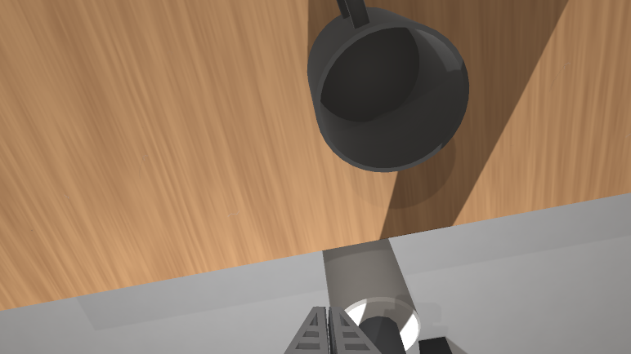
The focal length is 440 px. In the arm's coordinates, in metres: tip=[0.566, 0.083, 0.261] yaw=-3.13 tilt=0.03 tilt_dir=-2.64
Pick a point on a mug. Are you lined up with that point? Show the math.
Mug: at (385, 88)
Spot straight below the gripper: (299, 95)
Gap right in the picture ≈ 0.069 m
Gap up in the picture ≈ 0.006 m
Picture right, in the arm's axes = (cos(yaw), sin(yaw)) = (cos(-3.13), sin(-3.13)) = (-1.000, -0.012)
Picture up, in the arm's axes = (-sin(yaw), cos(yaw)) = (0.012, -1.000)
Move = gap right × picture right + gap up × picture up = 0.069 × (-1.000, -0.012) + 0.006 × (0.012, -1.000) = (-0.069, -0.007) m
Target = tip + move = (0.566, 0.083) + (-0.069, -0.007) = (0.497, 0.076) m
Distance to move = √((-0.069)² + (-0.007)²) = 0.069 m
Lined up (within 0.02 m)? 0.069 ≥ 0.02, so no
